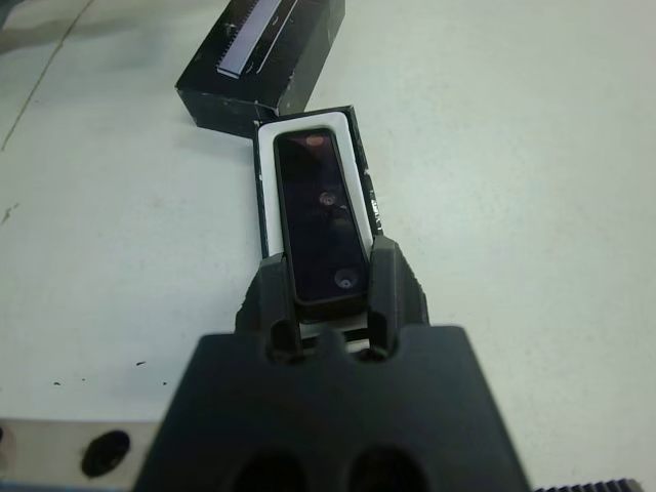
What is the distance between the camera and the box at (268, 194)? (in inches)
It's 4.9 inches away.

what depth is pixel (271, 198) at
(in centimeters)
That's 12.4 centimeters.

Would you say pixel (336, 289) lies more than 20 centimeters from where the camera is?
no

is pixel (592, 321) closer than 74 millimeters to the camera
no

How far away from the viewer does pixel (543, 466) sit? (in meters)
I'd estimate 0.107 meters.

